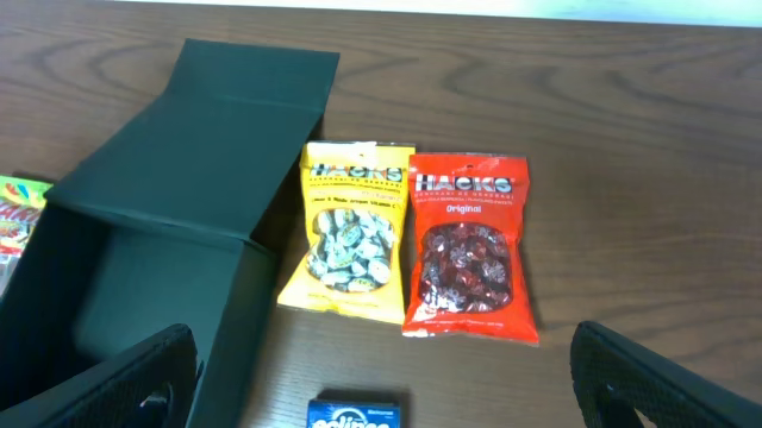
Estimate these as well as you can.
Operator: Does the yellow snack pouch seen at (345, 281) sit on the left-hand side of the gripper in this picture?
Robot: Yes.
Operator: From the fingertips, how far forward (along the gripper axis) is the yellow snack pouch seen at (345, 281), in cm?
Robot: 21 cm.
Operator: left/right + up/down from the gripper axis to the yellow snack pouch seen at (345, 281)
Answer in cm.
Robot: Left: 3 cm; down: 13 cm.
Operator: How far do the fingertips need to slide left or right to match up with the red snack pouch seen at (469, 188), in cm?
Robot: Right: 8 cm.
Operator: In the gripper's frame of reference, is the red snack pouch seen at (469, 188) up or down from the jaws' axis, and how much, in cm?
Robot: Down: 6 cm.
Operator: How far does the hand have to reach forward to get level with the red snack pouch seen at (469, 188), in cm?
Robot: 26 cm.
